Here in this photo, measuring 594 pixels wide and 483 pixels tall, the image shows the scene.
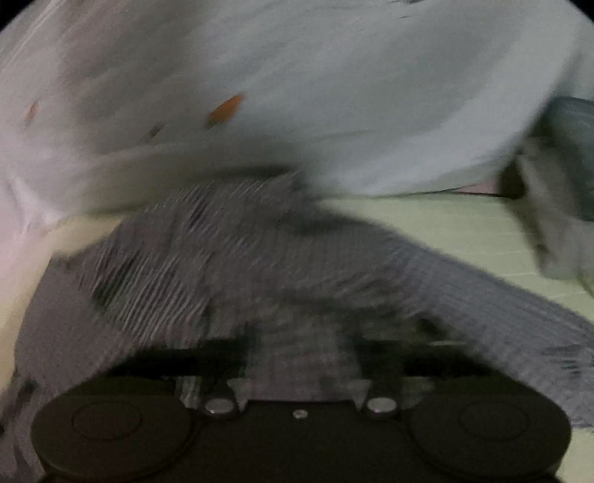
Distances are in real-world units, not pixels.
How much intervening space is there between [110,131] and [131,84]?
0.089m

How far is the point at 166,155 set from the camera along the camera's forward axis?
33.8 centimetres

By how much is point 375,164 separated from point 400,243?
0.136 m

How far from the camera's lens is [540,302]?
8.36 inches

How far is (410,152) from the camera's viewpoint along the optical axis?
35.0 centimetres

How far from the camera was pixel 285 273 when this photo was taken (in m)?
0.271

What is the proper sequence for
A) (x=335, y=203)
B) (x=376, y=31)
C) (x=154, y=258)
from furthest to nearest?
(x=335, y=203) > (x=154, y=258) > (x=376, y=31)

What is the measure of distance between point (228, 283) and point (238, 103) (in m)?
0.210

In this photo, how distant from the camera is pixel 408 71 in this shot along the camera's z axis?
25.2 centimetres

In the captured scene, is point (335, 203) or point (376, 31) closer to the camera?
point (376, 31)

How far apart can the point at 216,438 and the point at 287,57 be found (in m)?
0.320

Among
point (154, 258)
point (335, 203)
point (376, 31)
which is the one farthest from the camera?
point (335, 203)

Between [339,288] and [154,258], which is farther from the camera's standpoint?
[154,258]

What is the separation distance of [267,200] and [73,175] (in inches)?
15.76

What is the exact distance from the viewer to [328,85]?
0.272 meters

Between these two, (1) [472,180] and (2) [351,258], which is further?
(1) [472,180]

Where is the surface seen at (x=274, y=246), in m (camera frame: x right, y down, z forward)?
(-0.032, -0.015, 0.309)

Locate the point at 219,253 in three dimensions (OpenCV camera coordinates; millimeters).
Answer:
(-95, -6, 302)

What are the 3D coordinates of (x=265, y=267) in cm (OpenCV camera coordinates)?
(-3.9, 0.8, 28.0)

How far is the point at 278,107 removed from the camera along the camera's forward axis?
0.961 feet

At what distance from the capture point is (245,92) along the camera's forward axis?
274 millimetres

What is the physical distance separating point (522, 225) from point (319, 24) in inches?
16.13

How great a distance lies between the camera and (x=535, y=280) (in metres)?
0.258
